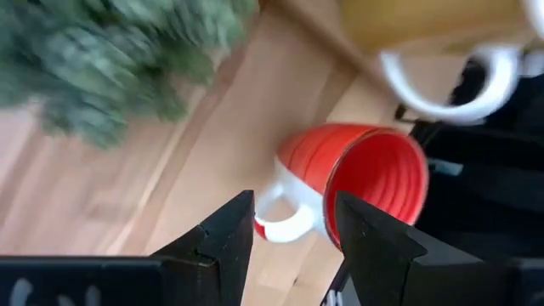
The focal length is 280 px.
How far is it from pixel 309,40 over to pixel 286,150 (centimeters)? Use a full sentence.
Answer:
The straight-line distance between pixel 309,40 and pixel 286,150 is 10.4 centimetres.
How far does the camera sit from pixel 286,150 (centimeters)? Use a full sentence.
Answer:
In camera coordinates, pixel 286,150 has a depth of 23.2 centimetres.
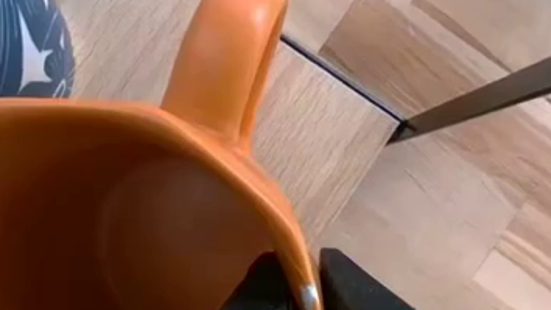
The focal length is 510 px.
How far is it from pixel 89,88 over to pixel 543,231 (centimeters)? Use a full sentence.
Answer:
The straight-line distance between pixel 89,88 and pixel 543,231 is 21.0 centimetres.
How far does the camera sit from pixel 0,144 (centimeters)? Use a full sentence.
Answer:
In camera coordinates, pixel 0,144 has a depth of 8.8 centimetres.
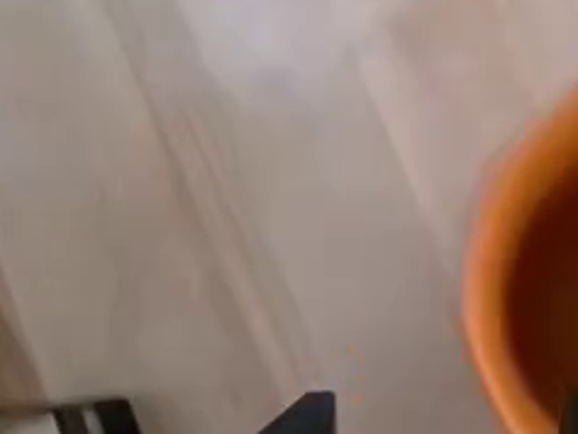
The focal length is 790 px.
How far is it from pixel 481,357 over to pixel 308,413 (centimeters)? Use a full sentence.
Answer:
The straight-line distance between pixel 481,357 and pixel 308,413 is 4.8 centimetres.
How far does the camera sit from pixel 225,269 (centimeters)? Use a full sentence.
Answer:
In camera coordinates, pixel 225,269 has a depth of 25.0 centimetres.
